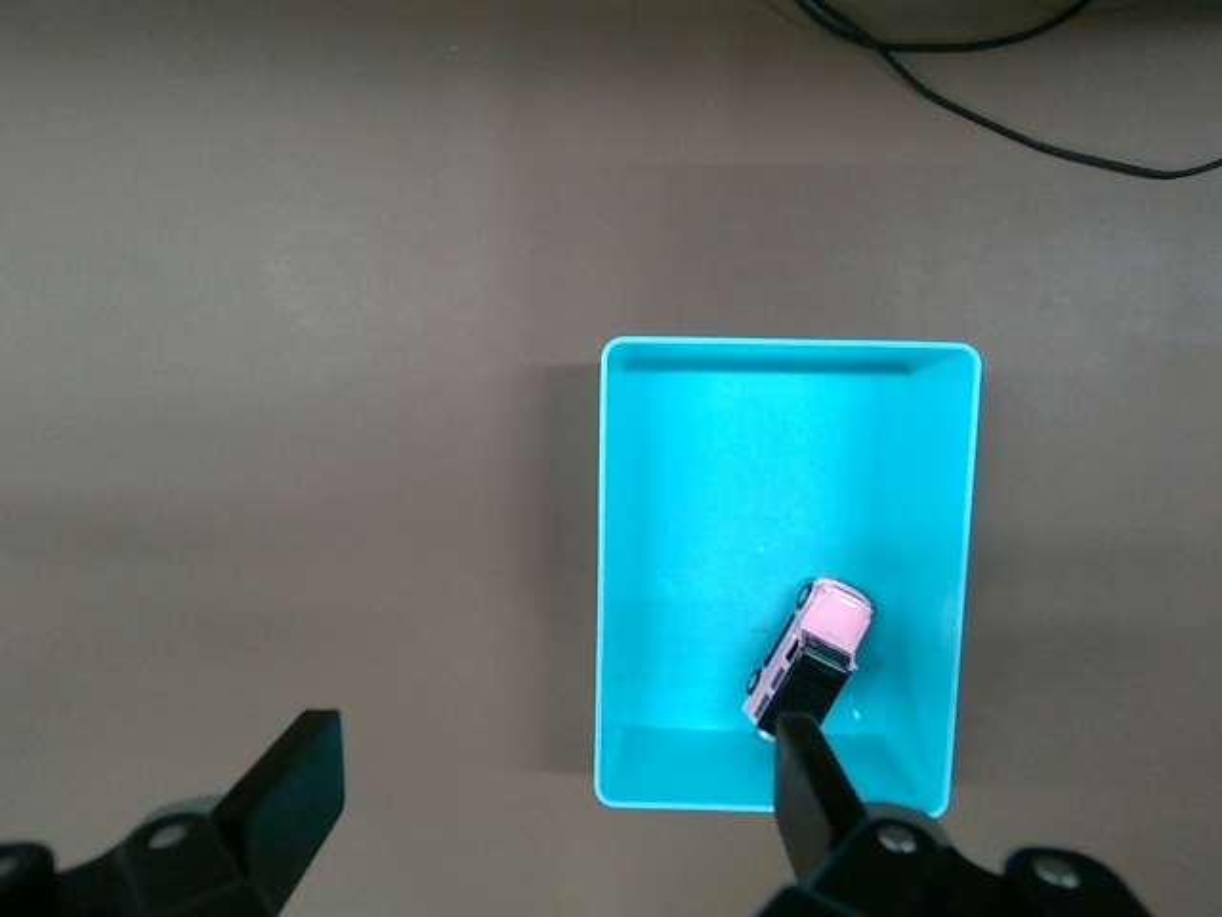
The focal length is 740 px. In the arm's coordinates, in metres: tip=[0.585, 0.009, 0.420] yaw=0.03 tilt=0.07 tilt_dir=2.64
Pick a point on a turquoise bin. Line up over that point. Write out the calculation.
Turquoise bin: pixel (766, 467)
Where the gripper would land: (630, 494)
Error right in the image ≈ 0.106 m
Error up in the image ≈ 0.021 m
Image right, in the arm's axes = (cos(yaw), sin(yaw)) = (cos(0.03), sin(0.03)) = (1.000, 0.030)
Image up, in the arm's axes = (-sin(yaw), cos(yaw)) = (-0.030, 1.000)
Move = error right × image right + error up × image up = 0.106 × (1.000, 0.030) + 0.021 × (-0.030, 1.000) = (0.105, 0.024) m
Goal = tip + move = (0.585, 0.009) + (0.105, 0.024) = (0.690, 0.033) m
Distance to move = √(0.105² + 0.024²) = 0.108 m
Lined up already (within 0.02 m)? 0.108 ≥ 0.02, so no
